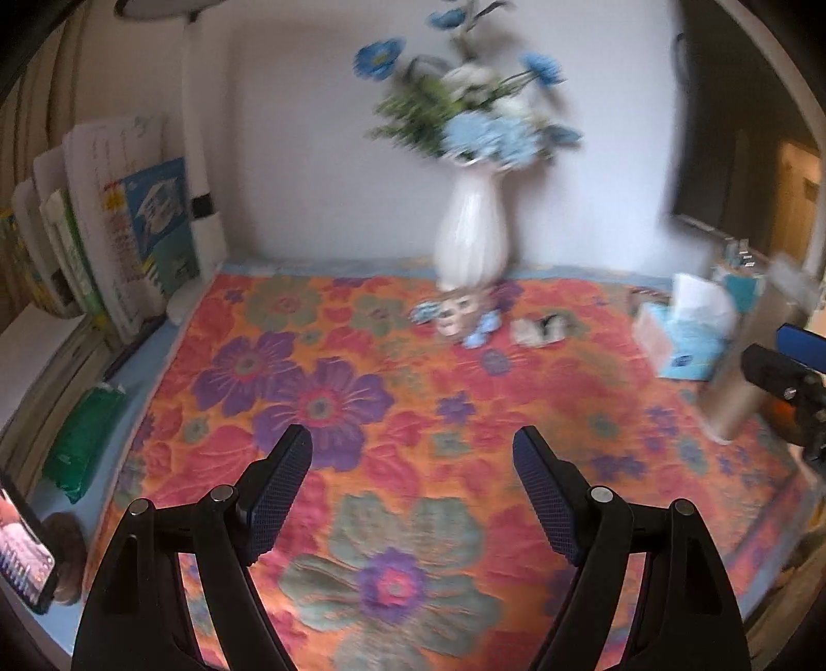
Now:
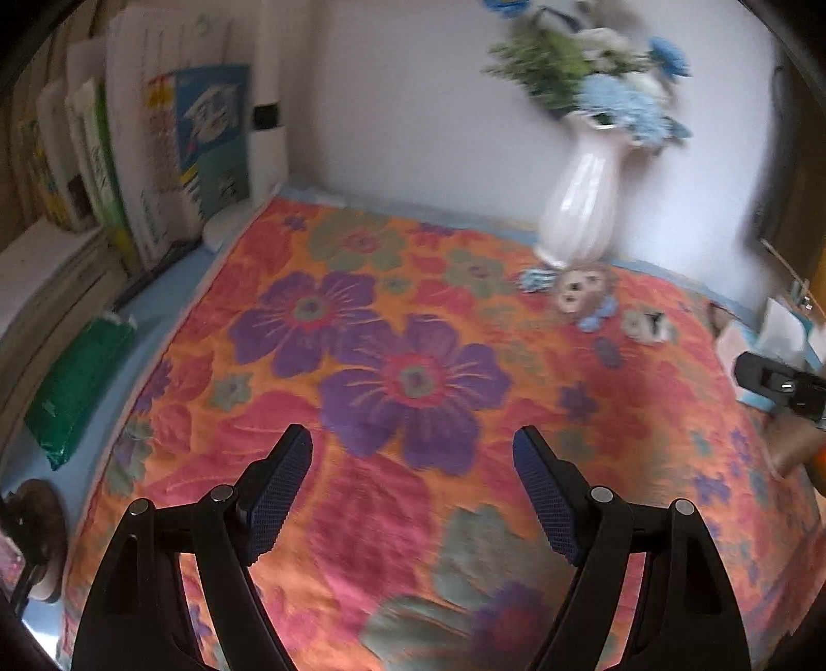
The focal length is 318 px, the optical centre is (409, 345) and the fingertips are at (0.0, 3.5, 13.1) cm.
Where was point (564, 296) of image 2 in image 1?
[439, 323]
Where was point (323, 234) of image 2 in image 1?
[257, 302]
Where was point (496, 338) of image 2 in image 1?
[387, 367]
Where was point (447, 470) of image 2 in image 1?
[339, 469]
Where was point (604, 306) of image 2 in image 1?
[484, 323]
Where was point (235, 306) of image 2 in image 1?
[195, 369]
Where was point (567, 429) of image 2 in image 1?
[443, 431]
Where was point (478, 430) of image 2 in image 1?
[364, 439]
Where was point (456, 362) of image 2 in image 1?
[350, 390]
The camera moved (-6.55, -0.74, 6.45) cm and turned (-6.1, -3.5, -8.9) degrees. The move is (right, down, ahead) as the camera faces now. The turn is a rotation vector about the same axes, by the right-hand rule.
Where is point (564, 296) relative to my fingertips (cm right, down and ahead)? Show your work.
In image 1: (439, 323)
Lens distortion: too large to triangulate
Depth by eye ≈ 22.2 cm
Right of the camera ≈ 11.9 cm
Down from the camera ≈ -3.8 cm
Offset = (right, down, depth) − fingertips = (11.9, -3.8, 22.2) − (0.0, 3.5, 13.1) = (11.9, -7.3, 9.1) cm
Between the fingers? no
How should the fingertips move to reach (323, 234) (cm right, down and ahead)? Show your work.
In image 1: (257, 302)
Lens distortion: too large to triangulate
Depth by eye ≈ 28.6 cm
Right of the camera ≈ -8.2 cm
Down from the camera ≈ -10.7 cm
Offset = (right, down, depth) − fingertips = (-8.2, -10.7, 28.6) − (0.0, 3.5, 13.1) = (-8.2, -14.2, 15.5) cm
Between the fingers? no
